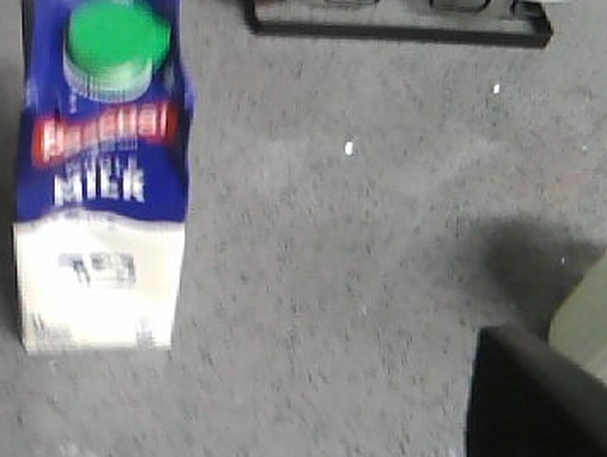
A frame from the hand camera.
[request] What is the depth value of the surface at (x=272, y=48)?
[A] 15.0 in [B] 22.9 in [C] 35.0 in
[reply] B
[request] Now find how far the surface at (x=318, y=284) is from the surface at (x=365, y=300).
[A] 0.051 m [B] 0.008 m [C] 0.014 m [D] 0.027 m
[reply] D
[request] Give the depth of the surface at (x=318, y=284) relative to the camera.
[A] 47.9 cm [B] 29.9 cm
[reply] A
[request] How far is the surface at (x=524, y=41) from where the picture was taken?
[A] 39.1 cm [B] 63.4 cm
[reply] B
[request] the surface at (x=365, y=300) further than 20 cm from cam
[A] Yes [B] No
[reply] A
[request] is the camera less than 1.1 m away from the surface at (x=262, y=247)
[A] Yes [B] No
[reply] A
